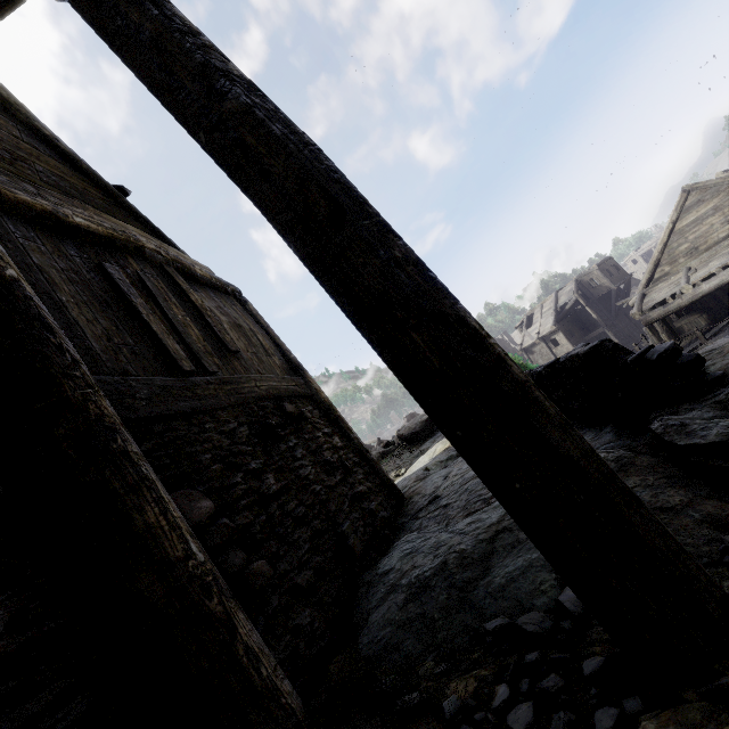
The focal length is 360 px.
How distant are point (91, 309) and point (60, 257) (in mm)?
710

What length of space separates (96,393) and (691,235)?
24.2 m

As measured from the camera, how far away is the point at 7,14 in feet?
8.43

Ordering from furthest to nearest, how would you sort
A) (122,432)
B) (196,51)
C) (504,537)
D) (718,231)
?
1. (718,231)
2. (504,537)
3. (122,432)
4. (196,51)

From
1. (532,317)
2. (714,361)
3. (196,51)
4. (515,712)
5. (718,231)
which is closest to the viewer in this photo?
(515,712)

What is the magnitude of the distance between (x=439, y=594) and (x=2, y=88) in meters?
7.21

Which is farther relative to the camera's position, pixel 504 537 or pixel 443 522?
pixel 443 522

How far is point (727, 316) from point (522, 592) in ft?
74.0

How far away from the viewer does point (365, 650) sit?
2.60 m

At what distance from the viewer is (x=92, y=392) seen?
2236 mm

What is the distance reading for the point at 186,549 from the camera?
2.02m

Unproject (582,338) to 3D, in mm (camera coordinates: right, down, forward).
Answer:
(23246, -2731, 38844)

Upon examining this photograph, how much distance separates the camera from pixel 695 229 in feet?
57.4

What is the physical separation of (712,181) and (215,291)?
2199cm

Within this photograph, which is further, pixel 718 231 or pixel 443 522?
pixel 718 231

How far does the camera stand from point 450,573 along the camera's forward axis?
274 cm

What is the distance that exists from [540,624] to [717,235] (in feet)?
75.3

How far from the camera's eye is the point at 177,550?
6.50 feet

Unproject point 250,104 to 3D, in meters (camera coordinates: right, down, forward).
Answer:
(-0.53, -1.20, 1.68)

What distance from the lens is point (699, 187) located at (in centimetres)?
1678

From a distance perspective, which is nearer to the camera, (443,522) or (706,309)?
(443,522)

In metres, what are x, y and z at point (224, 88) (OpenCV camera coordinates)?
(-0.65, -1.29, 1.71)

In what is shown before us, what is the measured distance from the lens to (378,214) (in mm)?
1624
